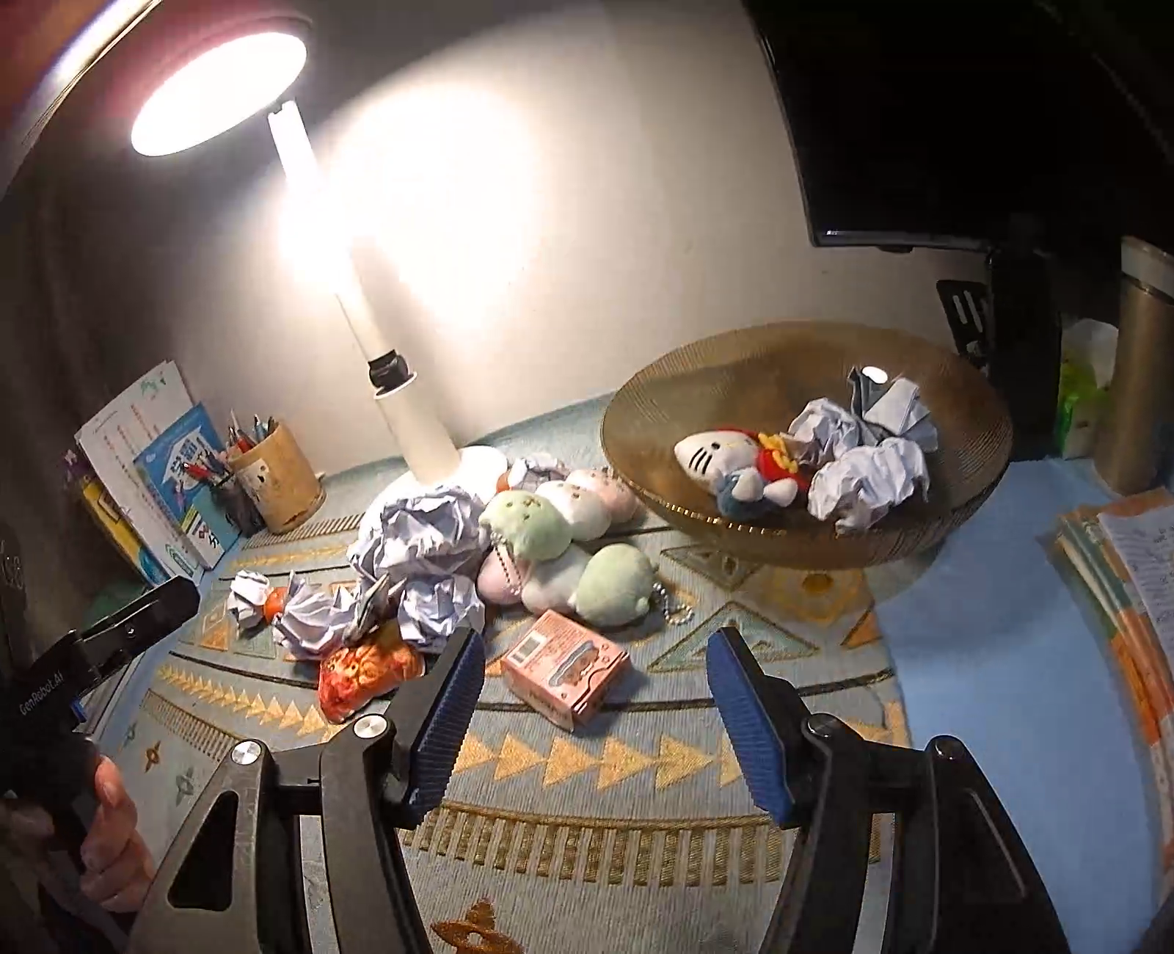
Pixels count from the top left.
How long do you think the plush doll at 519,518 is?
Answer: Around 5.0 centimetres
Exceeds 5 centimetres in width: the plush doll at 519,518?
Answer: No
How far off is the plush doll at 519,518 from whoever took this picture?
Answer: Around 24.4 centimetres
